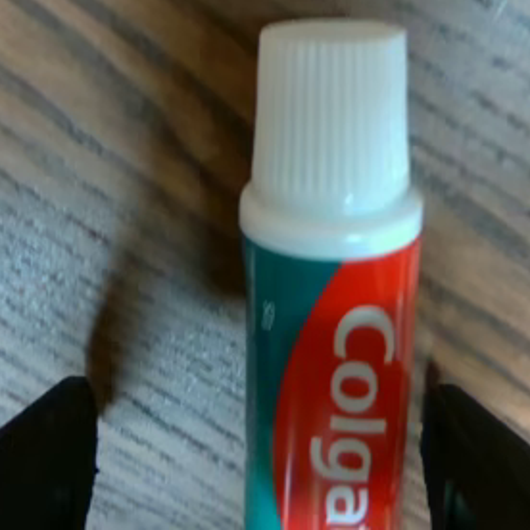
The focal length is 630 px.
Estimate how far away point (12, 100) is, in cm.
8.5
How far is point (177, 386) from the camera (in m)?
0.10
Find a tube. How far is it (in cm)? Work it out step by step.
Location: (331, 204)
Edge pixels: (246, 274), (417, 274)
Size in pixels = 417 − 246 = 171 px
Real size ≈ 1.9 cm
Depth = focal length × real size ÷ size in pixels = 630 × 1.9 ÷ 171 = 7.0 cm
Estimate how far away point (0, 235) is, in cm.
9.1
